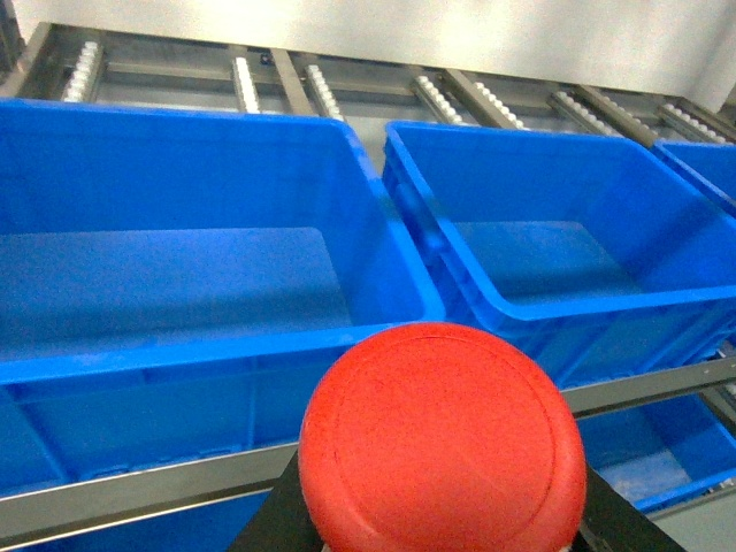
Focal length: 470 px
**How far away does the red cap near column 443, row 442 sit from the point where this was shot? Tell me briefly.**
About 6.1 cm.

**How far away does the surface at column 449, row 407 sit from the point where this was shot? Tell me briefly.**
About 6.4 cm.

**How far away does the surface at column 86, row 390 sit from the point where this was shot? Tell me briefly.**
About 27.8 cm.

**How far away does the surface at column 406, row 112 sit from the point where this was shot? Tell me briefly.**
About 125.5 cm.

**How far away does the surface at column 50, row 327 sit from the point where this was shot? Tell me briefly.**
About 45.4 cm.

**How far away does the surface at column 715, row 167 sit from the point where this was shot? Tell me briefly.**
About 83.2 cm.

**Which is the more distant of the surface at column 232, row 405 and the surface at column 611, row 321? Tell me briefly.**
I'd go with the surface at column 611, row 321.

